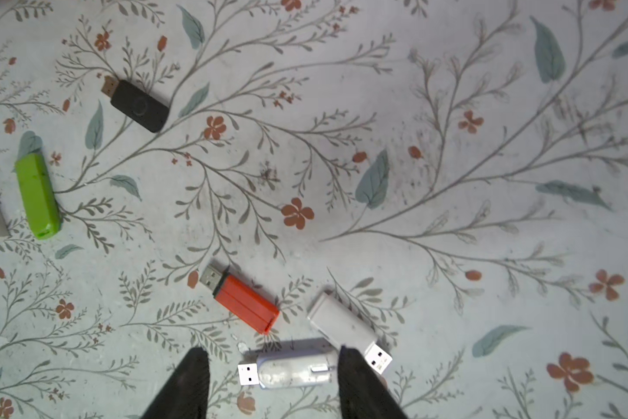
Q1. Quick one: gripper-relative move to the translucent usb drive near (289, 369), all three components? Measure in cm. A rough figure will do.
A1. right by 1, then down by 7, then forward by 5

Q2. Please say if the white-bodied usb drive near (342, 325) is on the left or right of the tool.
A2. right

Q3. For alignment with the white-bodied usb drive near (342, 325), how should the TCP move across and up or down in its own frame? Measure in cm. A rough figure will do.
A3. right by 4, then down by 5

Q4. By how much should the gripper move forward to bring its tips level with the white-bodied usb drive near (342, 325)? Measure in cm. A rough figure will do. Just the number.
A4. 6

